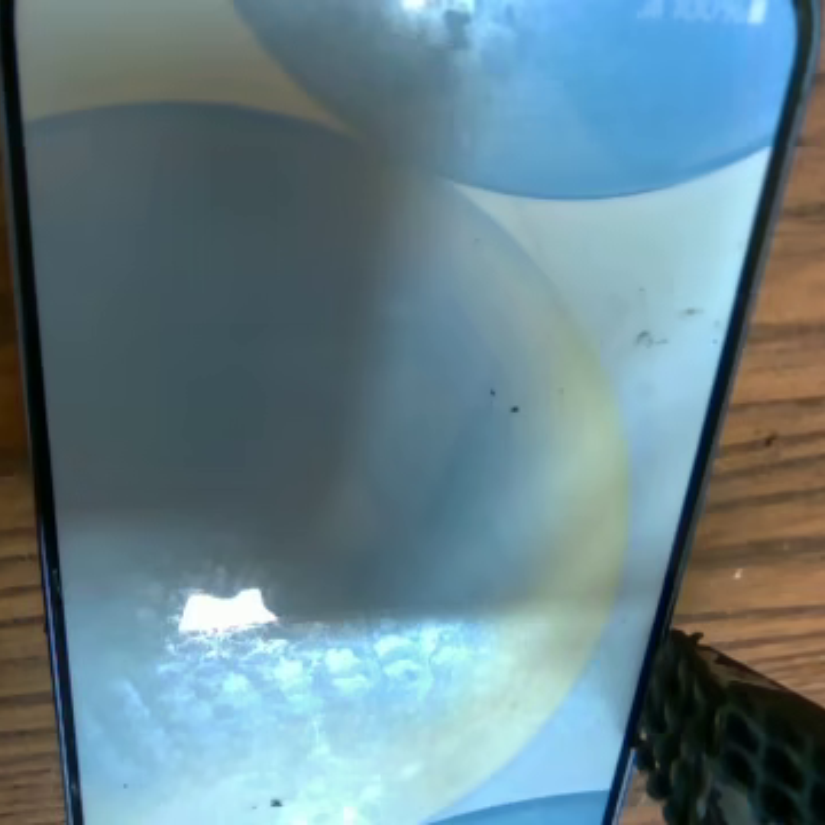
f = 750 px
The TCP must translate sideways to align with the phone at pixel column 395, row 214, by 1 cm to the right.
